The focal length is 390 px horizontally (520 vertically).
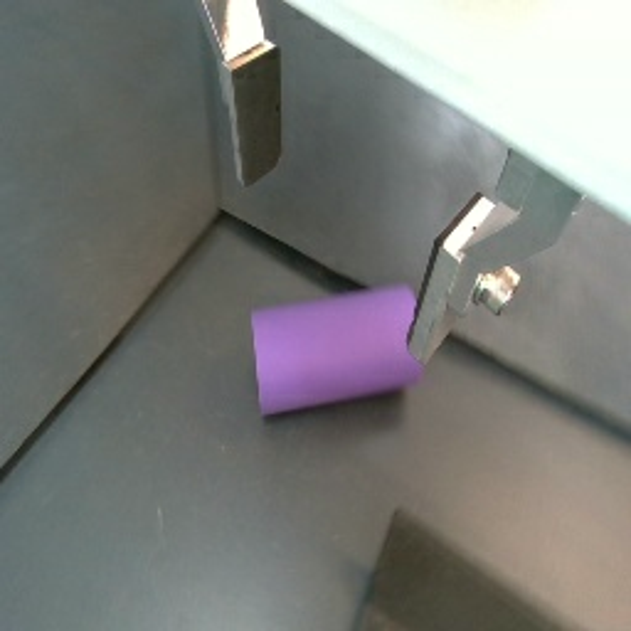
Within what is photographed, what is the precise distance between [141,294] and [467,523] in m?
0.24

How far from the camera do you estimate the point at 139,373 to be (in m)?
0.26

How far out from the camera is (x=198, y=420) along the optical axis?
0.813 feet

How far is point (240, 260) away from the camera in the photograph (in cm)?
31.8

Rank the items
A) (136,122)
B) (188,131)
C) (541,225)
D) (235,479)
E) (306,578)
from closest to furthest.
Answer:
(541,225)
(306,578)
(235,479)
(136,122)
(188,131)

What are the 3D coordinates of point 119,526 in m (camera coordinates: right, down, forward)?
(-0.106, 0.088, 0.215)

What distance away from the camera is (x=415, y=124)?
280 mm

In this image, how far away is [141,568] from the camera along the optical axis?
205 millimetres

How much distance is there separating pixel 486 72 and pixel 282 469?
20.2 centimetres

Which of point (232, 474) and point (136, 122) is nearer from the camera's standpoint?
point (232, 474)

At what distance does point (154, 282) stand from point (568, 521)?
29.7 cm

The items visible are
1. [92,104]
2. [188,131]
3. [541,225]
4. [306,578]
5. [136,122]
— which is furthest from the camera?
[188,131]

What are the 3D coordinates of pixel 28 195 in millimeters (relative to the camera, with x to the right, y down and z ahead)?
(-175, -57, 239)

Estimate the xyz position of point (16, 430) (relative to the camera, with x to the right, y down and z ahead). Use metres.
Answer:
(-0.173, 0.050, 0.227)

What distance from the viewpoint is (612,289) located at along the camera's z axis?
0.798ft

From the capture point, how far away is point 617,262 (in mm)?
242

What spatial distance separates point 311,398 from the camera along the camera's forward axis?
22.9 cm

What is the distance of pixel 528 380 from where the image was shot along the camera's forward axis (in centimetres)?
26.9

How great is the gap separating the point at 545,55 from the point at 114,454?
25.2cm

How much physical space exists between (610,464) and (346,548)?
17.3 cm

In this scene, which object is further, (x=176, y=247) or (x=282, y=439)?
(x=176, y=247)
